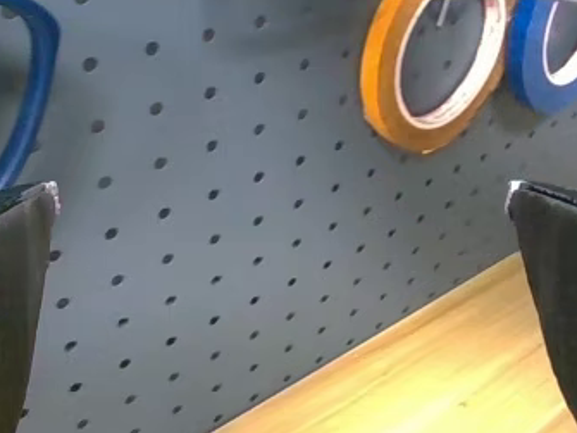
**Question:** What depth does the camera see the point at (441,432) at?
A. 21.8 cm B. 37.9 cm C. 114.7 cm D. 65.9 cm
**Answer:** B. 37.9 cm

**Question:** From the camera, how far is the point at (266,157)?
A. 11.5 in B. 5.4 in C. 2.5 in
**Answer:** A. 11.5 in

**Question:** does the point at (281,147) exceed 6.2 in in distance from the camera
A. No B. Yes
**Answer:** B. Yes

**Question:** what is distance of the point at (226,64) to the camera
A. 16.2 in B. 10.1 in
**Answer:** B. 10.1 in

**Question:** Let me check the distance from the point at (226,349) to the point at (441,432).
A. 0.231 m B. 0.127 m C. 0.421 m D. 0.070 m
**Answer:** B. 0.127 m

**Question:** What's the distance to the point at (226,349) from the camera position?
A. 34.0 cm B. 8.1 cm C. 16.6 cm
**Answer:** A. 34.0 cm

